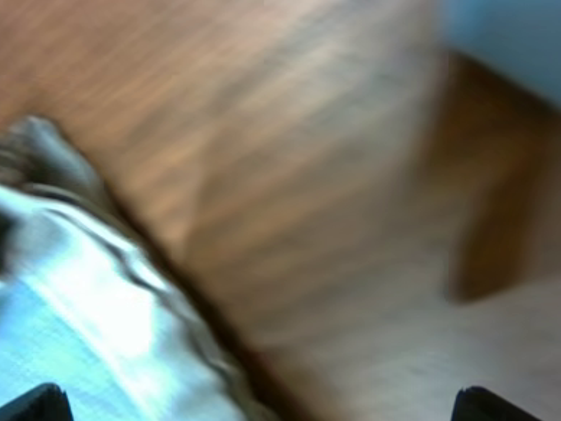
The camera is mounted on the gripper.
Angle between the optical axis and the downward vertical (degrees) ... 25
